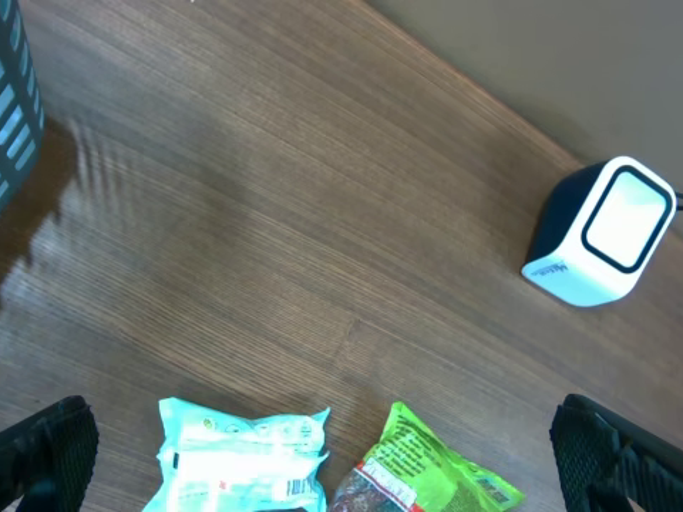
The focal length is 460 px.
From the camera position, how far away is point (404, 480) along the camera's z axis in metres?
0.350

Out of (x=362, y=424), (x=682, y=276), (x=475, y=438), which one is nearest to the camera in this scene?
(x=362, y=424)

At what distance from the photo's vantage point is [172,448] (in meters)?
0.308

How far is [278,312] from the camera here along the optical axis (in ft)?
1.218

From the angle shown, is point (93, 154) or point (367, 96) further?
point (367, 96)

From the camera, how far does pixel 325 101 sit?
42.0 centimetres

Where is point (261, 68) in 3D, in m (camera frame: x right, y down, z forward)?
(-0.071, -0.164, 0.404)

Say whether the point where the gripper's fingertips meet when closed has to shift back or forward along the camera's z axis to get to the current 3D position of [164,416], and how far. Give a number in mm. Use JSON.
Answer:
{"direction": "forward", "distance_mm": 219}

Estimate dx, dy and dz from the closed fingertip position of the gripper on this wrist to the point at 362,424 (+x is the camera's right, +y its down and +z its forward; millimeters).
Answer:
(21, 104, 284)

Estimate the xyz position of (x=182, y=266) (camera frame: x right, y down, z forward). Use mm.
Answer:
(-122, 8, 352)

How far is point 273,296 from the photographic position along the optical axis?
1.222 feet

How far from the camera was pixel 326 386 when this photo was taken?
14.75 inches

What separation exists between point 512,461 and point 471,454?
0.045 m

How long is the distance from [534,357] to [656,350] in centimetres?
16.8

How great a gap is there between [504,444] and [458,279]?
155 millimetres

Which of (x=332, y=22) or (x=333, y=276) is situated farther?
(x=332, y=22)

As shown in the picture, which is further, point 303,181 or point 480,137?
point 480,137

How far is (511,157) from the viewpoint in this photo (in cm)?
48.5

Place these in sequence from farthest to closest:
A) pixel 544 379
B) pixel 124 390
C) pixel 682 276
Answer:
pixel 682 276
pixel 544 379
pixel 124 390

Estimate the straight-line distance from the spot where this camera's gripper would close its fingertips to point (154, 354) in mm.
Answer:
276

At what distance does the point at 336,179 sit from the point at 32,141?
23.1 cm

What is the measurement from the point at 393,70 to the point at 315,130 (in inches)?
4.31

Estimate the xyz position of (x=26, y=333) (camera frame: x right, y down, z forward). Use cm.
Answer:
(-21.6, 5.3, 30.7)

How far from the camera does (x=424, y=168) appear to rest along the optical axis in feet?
1.459

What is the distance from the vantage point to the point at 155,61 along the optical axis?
14.67 inches

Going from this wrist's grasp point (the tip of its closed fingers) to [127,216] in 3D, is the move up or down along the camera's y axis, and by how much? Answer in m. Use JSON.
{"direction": "up", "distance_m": 0.064}

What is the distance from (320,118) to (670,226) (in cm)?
44.1
